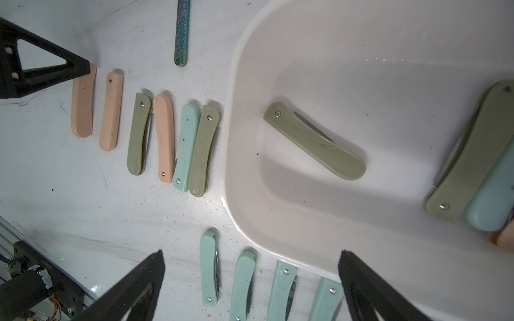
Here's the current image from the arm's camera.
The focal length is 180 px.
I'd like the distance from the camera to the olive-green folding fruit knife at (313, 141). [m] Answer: 0.169m
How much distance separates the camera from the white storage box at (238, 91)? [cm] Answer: 13.4cm
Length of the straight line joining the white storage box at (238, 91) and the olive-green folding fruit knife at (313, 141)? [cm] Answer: 8.3cm
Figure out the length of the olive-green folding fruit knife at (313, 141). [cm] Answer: 10.4cm
